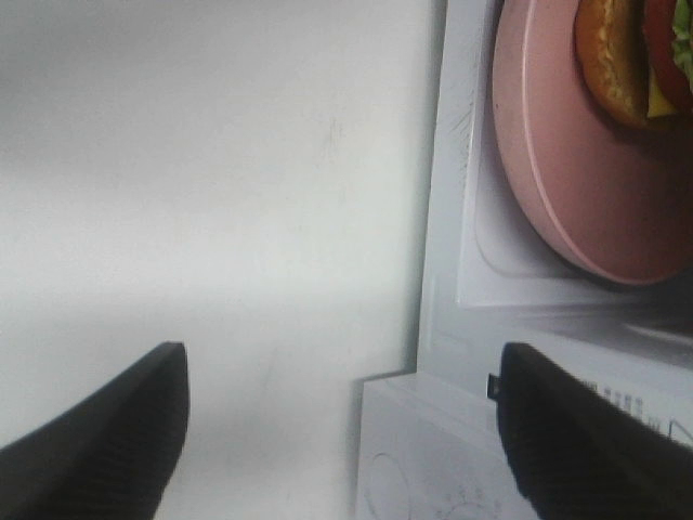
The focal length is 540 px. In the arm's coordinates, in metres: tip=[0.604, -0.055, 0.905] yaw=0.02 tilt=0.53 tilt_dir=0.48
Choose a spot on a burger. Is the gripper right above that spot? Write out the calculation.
Burger: pixel (633, 43)
Where the gripper would land: (190, 268)
Gap right in the picture ≈ 0.200 m
Gap up in the picture ≈ 0.106 m
Picture right, in the arm's axes = (cos(yaw), sin(yaw)) = (cos(0.02), sin(0.02)) = (1.000, 0.020)
Picture up, in the arm's axes = (-sin(yaw), cos(yaw)) = (-0.020, 1.000)
Move = gap right × picture right + gap up × picture up = 0.200 × (1.000, 0.020) + 0.106 × (-0.020, 1.000) = (0.198, 0.110) m
New position = tip + move = (0.604, -0.055) + (0.198, 0.110) = (0.802, 0.055) m
Length of the move = √(0.198² + 0.110²) = 0.227 m
Lined up (within 0.02 m)? 0.227 ≥ 0.02, so no
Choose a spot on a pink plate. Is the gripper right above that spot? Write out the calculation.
Pink plate: pixel (602, 189)
Where the gripper would land: (190, 268)
Gap right in the picture ≈ 0.213 m
Gap up in the picture ≈ 0.035 m
Picture right, in the arm's axes = (cos(yaw), sin(yaw)) = (cos(0.02), sin(0.02)) = (1.000, 0.020)
Picture up, in the arm's axes = (-sin(yaw), cos(yaw)) = (-0.020, 1.000)
Move = gap right × picture right + gap up × picture up = 0.213 × (1.000, 0.020) + 0.035 × (-0.020, 1.000) = (0.212, 0.039) m
New position = tip + move = (0.604, -0.055) + (0.212, 0.039) = (0.816, -0.016) m
Length of the move = √(0.212² + 0.039²) = 0.216 m
Lined up (within 0.02 m)? 0.216 ≥ 0.02, so no
